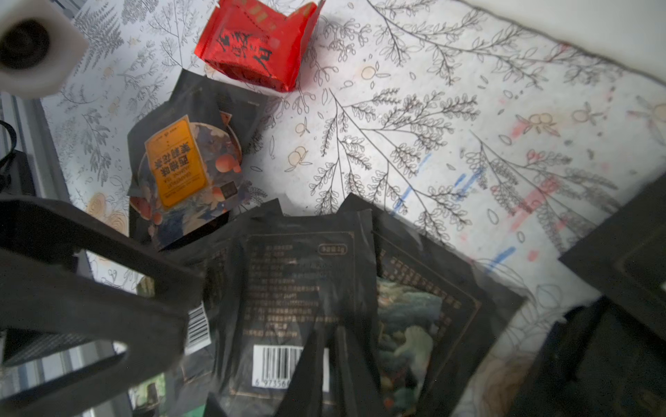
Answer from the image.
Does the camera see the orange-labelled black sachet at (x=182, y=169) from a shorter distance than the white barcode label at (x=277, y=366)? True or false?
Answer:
false
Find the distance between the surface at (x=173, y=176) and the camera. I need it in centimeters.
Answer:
Close to 15.5 cm.
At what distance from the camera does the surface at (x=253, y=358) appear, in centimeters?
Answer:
I'd say 11.0 cm.
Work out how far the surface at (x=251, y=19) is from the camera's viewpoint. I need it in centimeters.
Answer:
Around 16.1 cm.
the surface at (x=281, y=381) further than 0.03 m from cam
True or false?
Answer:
true
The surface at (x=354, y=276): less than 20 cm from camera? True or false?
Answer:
true
